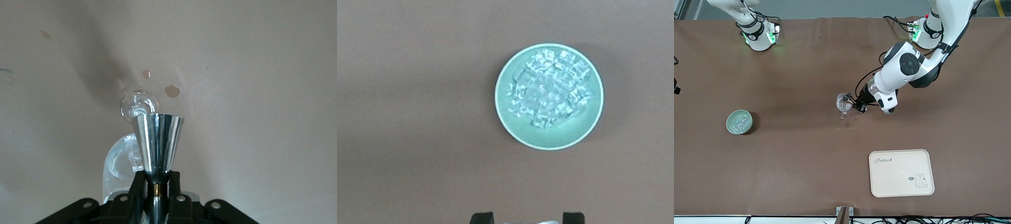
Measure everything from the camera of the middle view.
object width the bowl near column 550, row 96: 0.136 metres
